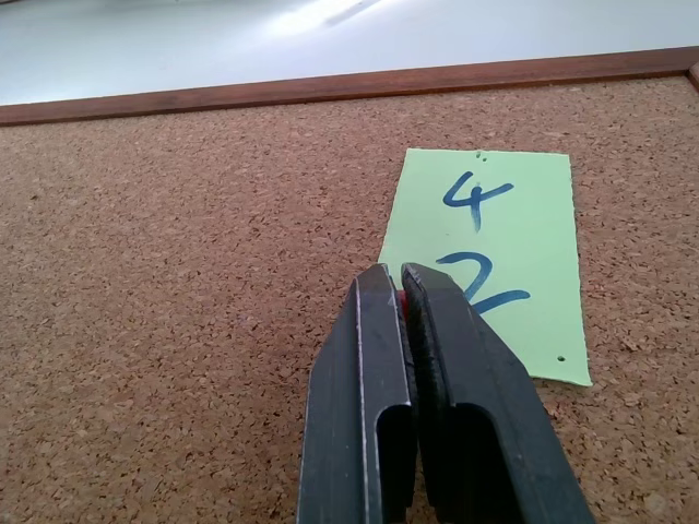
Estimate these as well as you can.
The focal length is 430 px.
[INFO] the surface at (319, 177) behind the surface at (614, 374) (depth): 58 millimeters
[INFO] distance the surface at (288, 133) to the surface at (665, 411): 146 millimeters
[INFO] d_depth(the surface at (566, 63), the surface at (121, 400)): 68 millimeters
[INFO] distance between the surface at (614, 374) and the surface at (441, 276): 43 millimeters
[INFO] farthest of the surface at (288, 133) and the surface at (441, 276): the surface at (288, 133)
[INFO] distance from camera to the surface at (665, 411): 86 millimeters
